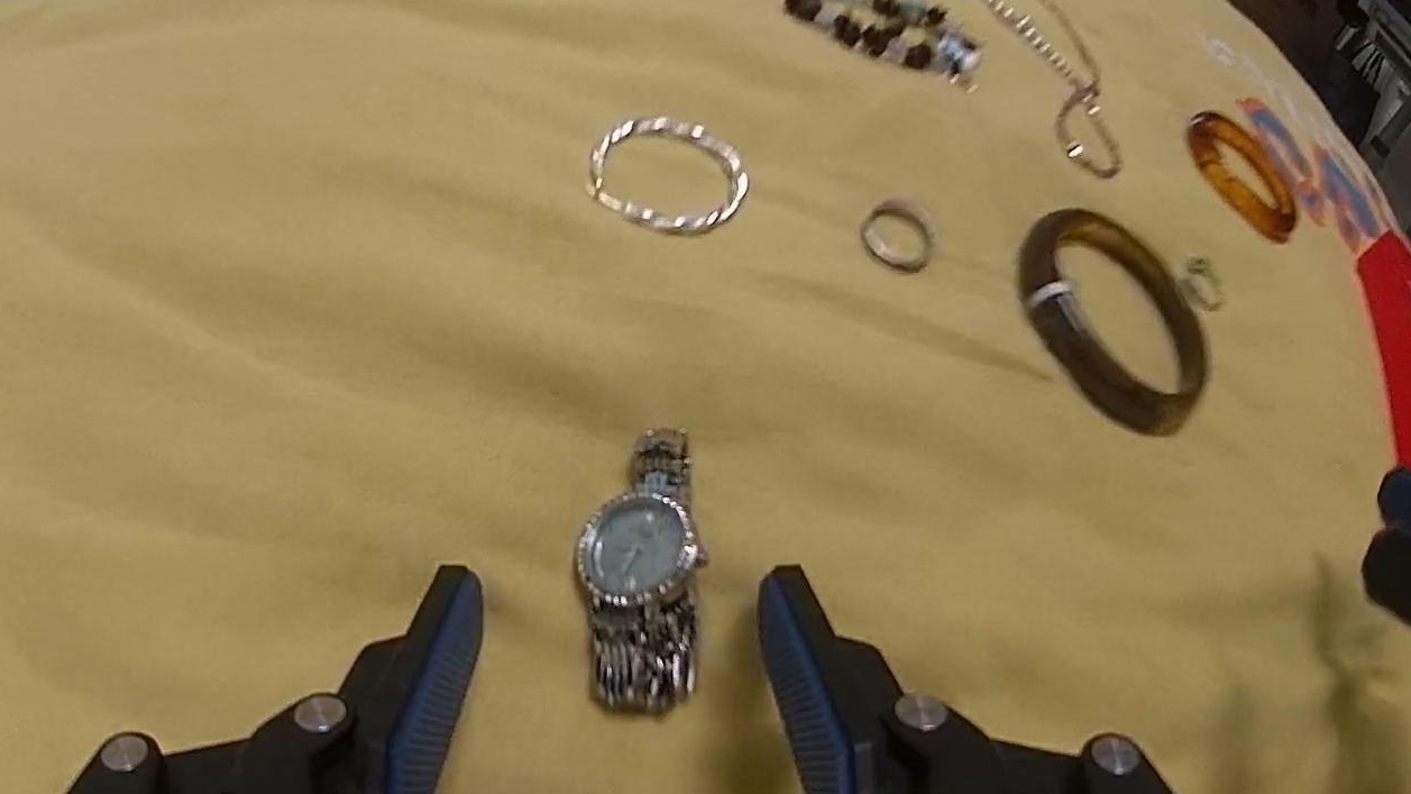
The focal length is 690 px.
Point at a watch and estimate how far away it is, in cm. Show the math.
Pixel: (641, 554)
Endpoints: (579, 582), (706, 562)
Span in pixels = sqrt((706 - 579)^2 + (582 - 562)^2) = 129 px
True span ≈ 2.4 cm
Depth = focal length * true span / span in pixels = 690 * 2.4 / 129 = 12.8 cm
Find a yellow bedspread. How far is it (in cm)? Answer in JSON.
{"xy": [223, 295], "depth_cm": 14.0}
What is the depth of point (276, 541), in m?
0.12
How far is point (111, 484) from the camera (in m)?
0.12
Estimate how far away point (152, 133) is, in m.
0.16
